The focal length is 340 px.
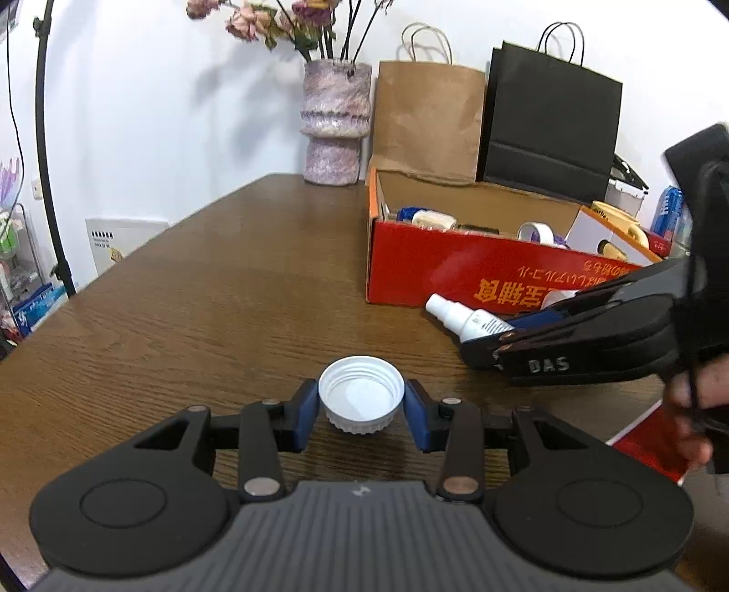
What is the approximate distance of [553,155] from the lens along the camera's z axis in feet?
1.619

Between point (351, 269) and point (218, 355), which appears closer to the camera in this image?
point (218, 355)

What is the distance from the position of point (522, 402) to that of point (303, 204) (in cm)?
40.7

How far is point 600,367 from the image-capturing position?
0.345 feet

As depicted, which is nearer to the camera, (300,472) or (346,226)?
(300,472)

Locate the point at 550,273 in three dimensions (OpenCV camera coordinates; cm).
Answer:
(15.1, -2.5, 24.4)

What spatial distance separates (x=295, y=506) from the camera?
0.177ft

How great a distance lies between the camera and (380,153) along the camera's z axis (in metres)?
0.605

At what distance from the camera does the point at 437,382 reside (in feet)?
0.662

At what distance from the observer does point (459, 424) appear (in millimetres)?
90

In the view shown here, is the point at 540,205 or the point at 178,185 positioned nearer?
the point at 540,205

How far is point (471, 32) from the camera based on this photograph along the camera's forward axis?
48.4cm

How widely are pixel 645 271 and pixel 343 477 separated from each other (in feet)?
0.704

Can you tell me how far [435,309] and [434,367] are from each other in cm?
4.9

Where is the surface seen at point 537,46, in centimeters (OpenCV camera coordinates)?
(35.0, -51.8, 46.7)

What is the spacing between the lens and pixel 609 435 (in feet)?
0.537

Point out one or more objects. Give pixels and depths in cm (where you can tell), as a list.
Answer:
- spray bottle (460, 314): 22.8 cm
- red lint brush (652, 437)
- white screw cap (361, 396): 14.9 cm
- red box (433, 269): 24.8 cm

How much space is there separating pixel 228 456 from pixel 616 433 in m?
0.230
